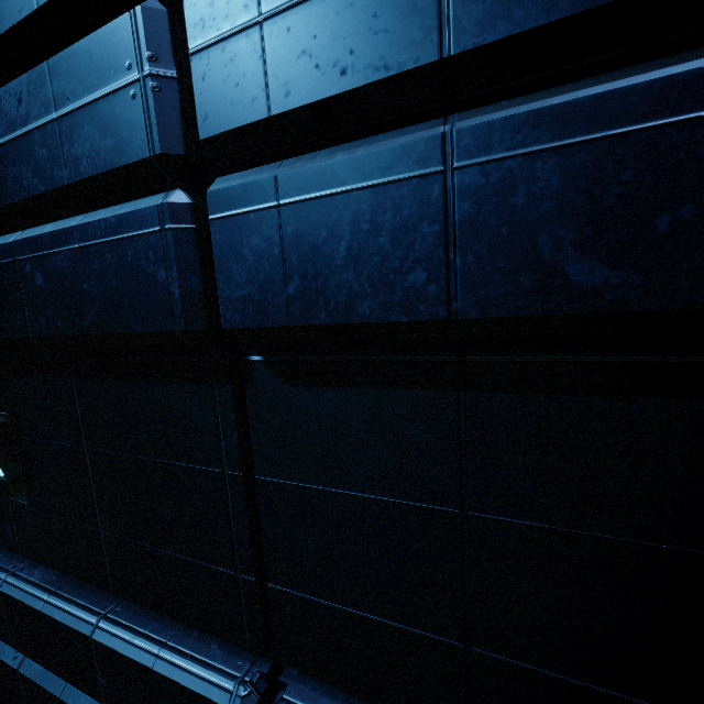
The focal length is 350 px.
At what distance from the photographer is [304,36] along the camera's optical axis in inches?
56.2

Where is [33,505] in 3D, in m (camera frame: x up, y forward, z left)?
(-1.48, 3.41, 3.08)

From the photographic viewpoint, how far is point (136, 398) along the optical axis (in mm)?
2535

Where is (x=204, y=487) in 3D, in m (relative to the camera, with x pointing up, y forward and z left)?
(-0.93, 2.40, 1.01)

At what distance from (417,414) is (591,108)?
4.27ft

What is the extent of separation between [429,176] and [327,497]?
5.56ft

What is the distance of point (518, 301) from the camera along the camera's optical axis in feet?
4.16

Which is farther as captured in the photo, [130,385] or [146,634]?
[146,634]

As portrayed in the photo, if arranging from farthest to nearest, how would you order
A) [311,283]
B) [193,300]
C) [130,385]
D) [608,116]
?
[130,385]
[193,300]
[311,283]
[608,116]

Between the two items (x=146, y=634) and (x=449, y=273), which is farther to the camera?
(x=146, y=634)

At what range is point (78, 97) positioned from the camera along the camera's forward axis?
1.99 metres

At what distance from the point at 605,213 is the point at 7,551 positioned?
6.11 metres

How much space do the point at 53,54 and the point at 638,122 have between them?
3.25 meters

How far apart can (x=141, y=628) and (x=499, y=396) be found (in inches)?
134

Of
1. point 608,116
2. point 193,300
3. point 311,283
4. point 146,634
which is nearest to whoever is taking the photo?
point 608,116

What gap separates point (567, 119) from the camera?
113cm

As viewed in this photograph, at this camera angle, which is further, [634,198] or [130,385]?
[130,385]

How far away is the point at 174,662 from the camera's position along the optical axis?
260 centimetres

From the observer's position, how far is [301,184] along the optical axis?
153 cm

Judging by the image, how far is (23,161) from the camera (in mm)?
2281

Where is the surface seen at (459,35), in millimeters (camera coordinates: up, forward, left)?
(1089, 1212, -369)

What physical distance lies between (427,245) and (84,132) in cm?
212

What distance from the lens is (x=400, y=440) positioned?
177 centimetres
